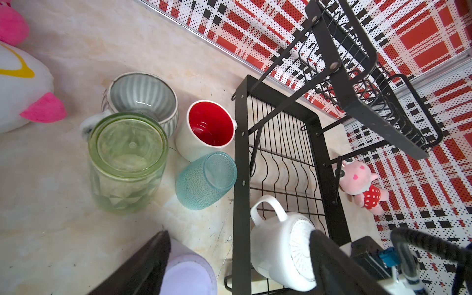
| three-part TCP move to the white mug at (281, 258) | Right: 5.5 cm; down: 13.0 cm; forward: 6.7 cm |
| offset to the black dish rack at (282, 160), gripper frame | Right: 11.4 cm; down: 13.5 cm; forward: 30.2 cm |
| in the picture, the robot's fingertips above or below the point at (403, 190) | Below |
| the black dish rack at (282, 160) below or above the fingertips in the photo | Above |
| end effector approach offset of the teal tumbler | 11.2 cm |
